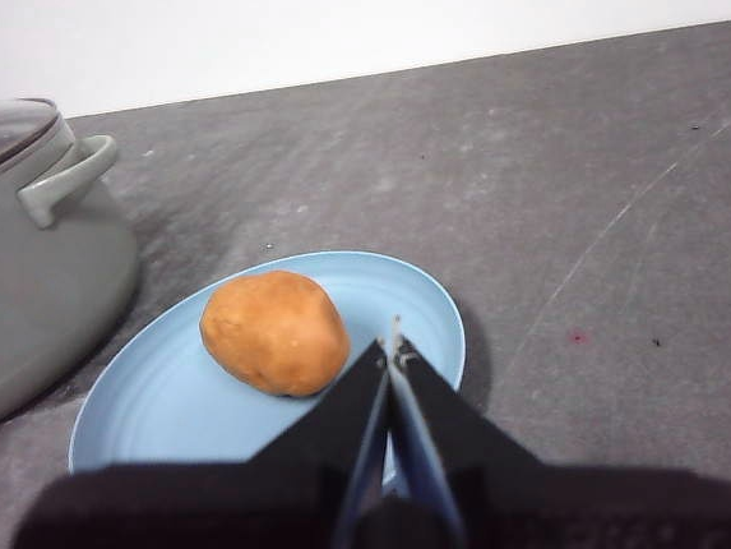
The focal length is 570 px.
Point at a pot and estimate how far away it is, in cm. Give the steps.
Position in the image: (56, 254)
Edges: (54, 106), (54, 381)
Apparent size = 381 - 106 = 275 px
Real size ≈ 17.5 cm
Distance from the camera = focal length × real size / apparent size = 570 × 17.5 / 275 = 36.3 cm
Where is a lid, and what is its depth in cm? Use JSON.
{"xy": [8, 124], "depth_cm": 42.7}
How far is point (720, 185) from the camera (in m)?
0.38
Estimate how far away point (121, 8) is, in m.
0.83
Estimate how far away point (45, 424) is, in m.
0.33
